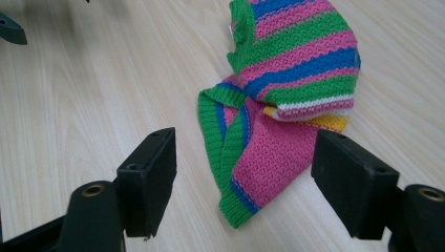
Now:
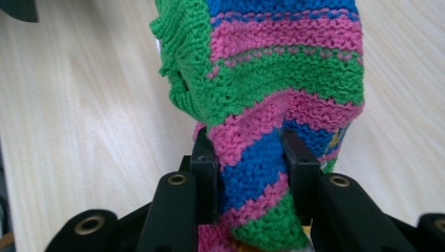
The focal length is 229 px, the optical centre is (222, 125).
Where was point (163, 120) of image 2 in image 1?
[123, 105]
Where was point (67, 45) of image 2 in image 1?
[52, 54]
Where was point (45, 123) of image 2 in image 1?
[30, 112]
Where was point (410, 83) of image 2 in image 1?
hidden
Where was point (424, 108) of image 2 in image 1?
hidden
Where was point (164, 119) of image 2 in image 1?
[124, 104]
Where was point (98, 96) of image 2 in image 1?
[73, 90]
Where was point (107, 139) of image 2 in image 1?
[78, 121]
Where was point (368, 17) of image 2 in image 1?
hidden
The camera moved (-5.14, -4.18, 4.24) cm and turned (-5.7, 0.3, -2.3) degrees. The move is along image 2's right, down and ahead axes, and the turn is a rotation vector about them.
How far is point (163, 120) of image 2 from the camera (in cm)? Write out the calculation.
Same point in image 1: (123, 105)
Lens distortion: small
Without the rotation = (123, 105) rotated by (5.7, -0.3, 2.3) degrees = (121, 78)
Disparity in x = 121 - 163 = -42 px
Pixels from centre = 121 - 222 = -101 px
Depth = (focal length * move right - pixels from centre * move ahead) / disparity = (229 * (-5.14) - (-101) * 4.24) / (-42) = (-1177.06 - (-428.24)) / (-42) = -748.82 / (-42) = 17.8 cm
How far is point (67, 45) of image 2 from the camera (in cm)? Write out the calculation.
Same point in image 1: (52, 54)
Lens distortion: small
Without the rotation = (52, 54) rotated by (5.7, -0.3, 2.3) degrees = (47, 21)
Disparity in y = 21 - 45 = -24 px
Pixels from centre = 21 - 125 = -104 px
Depth = (focal length * move down - pixels from centre * move ahead) / disparity = (229 * (-4.18) - (-104) * 4.24) / (-24) = (-957.22 - (-440.96)) / (-24) = -516.26 / (-24) = 21.5 cm
